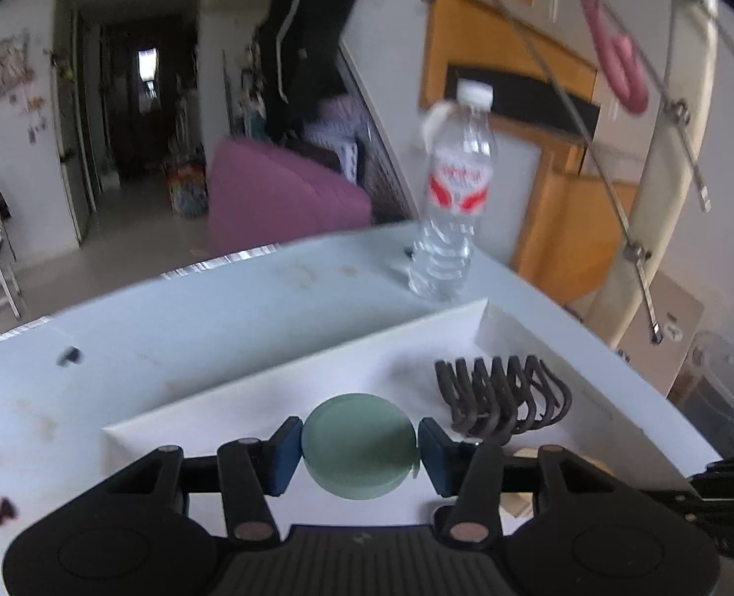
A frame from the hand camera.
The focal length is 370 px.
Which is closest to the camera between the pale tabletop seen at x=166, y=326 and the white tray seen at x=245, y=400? The white tray
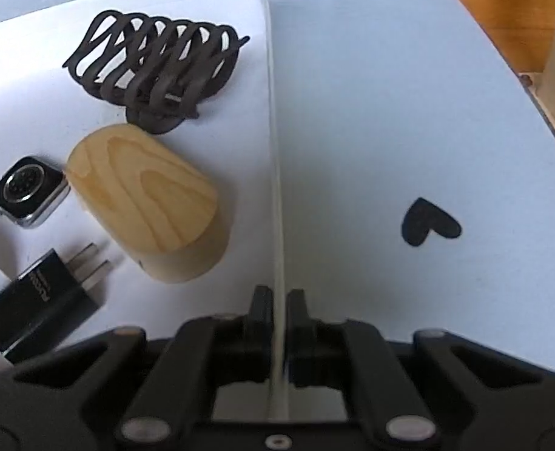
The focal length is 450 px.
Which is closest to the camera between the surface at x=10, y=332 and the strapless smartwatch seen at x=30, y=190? The surface at x=10, y=332
